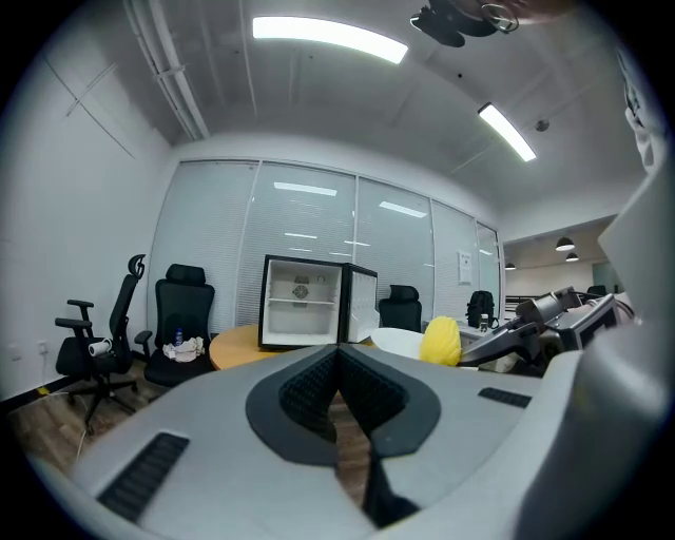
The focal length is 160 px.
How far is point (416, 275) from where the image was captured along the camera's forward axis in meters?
1.705

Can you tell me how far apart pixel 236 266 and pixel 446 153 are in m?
3.516

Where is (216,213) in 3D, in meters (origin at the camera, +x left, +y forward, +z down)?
(1.148, 1.261, -0.522)

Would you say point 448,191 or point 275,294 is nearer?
point 275,294

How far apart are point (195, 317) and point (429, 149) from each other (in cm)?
369.1

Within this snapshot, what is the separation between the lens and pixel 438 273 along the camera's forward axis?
180.5 centimetres

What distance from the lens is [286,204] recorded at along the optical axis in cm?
143.6

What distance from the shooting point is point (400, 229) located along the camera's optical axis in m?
1.720

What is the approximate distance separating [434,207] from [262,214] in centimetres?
213.8

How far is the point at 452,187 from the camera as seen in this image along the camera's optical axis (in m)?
2.101

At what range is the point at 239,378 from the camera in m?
0.060

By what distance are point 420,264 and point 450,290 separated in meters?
0.648

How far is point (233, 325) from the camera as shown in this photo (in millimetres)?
1208

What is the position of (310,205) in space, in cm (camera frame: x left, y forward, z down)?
(26.2, 149.3, -62.2)

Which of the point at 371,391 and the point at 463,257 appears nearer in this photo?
the point at 371,391

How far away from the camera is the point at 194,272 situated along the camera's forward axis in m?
1.084

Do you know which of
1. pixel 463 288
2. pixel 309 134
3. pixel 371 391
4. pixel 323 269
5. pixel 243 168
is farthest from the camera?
pixel 463 288
